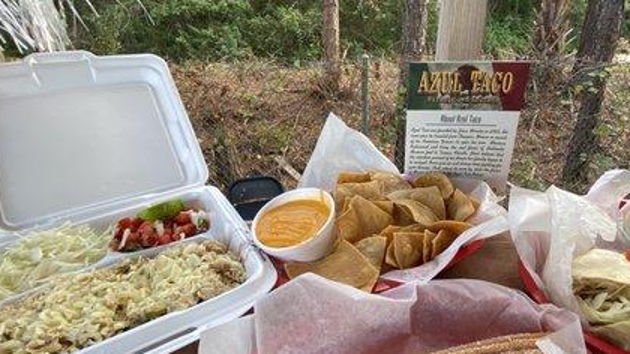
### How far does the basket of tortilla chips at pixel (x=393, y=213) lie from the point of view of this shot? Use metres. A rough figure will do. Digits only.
0.49

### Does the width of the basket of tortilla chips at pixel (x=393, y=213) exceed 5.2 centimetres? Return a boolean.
True

